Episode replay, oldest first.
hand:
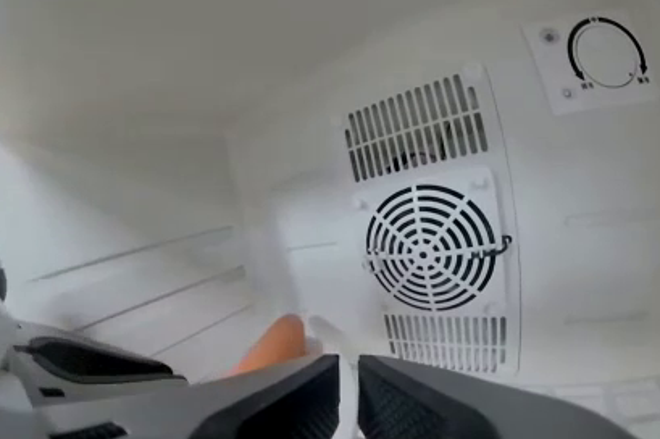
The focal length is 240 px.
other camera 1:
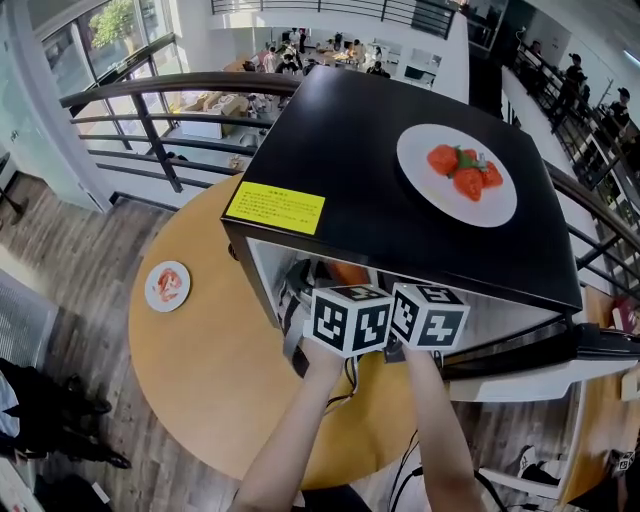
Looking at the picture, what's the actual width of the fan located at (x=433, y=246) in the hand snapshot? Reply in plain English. The width of the fan located at (x=433, y=246) in the hand snapshot is 8.1 centimetres.
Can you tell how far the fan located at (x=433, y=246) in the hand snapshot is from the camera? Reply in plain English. The camera is separated from the fan located at (x=433, y=246) in the hand snapshot by 13.8 centimetres.
